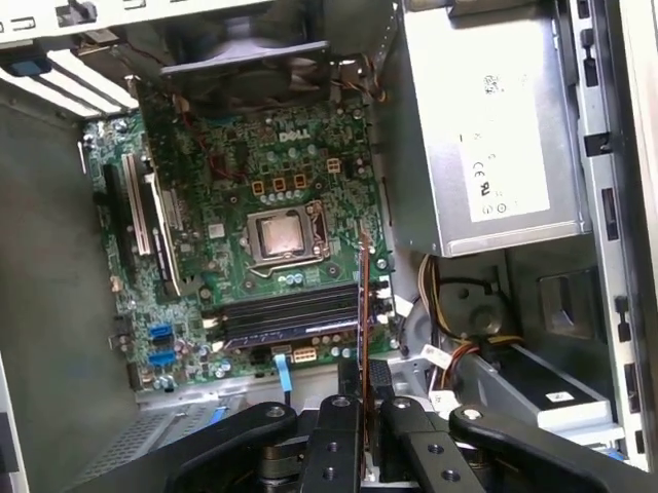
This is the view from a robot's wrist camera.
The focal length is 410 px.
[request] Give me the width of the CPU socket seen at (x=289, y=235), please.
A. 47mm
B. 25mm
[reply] A
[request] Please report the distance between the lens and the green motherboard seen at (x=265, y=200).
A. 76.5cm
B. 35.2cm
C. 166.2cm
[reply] B
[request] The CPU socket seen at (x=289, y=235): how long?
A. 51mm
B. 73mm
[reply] B
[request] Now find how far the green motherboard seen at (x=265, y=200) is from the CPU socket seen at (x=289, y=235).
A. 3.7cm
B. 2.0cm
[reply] A
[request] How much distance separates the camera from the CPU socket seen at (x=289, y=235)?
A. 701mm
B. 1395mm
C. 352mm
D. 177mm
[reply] C
